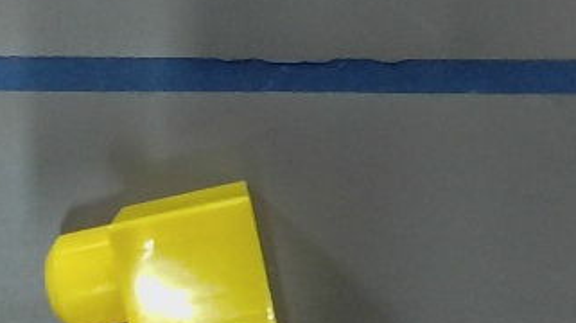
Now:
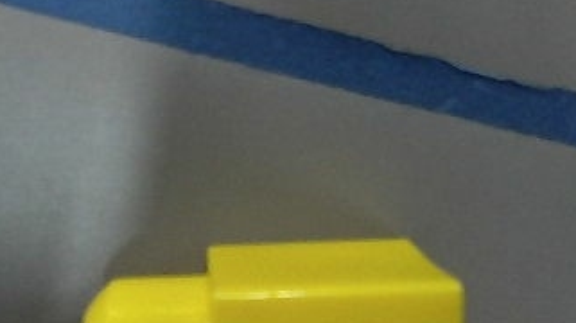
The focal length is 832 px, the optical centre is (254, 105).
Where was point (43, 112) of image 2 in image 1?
[23, 148]
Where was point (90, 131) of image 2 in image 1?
[54, 153]
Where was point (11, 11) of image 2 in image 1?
out of view
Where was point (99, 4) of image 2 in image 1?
[40, 76]
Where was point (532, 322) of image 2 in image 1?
[356, 207]
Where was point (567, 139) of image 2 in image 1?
[349, 88]
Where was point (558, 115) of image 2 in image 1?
[339, 75]
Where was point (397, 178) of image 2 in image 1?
[248, 137]
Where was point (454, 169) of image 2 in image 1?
[282, 124]
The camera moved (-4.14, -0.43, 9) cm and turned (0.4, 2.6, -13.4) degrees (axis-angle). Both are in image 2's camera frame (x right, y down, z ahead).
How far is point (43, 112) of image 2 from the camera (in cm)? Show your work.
Match in image 1: (23, 148)
Lens distortion: small
Corrected for the turn = (23, 148) rotated by (-0.4, -2.6, 13.4) degrees = (-22, 94)
Shift in x = -22 − 43 = -65 px
Pixels from centre = -22 − 254 = -276 px
Depth = (focal length × move right − pixels from centre × move ahead) ÷ shift = (832 × (-4.14) − (-276) × 9) ÷ (-65) = (-3444.48 − (-2484)) ÷ (-65) = -960.48 ÷ (-65) = 14.8 cm
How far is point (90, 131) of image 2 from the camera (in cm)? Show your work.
Match in image 1: (54, 153)
Lens distortion: small
Corrected for the turn = (54, 153) rotated by (-0.4, -2.6, 13.4) degrees = (7, 107)
Shift in x = 7 − 90 = -83 px
Pixels from centre = 7 − 254 = -247 px
Depth = (focal length × move right − pixels from centre × move ahead) ÷ shift = (832 × (-4.14) − (-247) × 9) ÷ (-83) = (-3444.48 − (-2223)) ÷ (-83) = -1221.48 ÷ (-83) = 14.7 cm
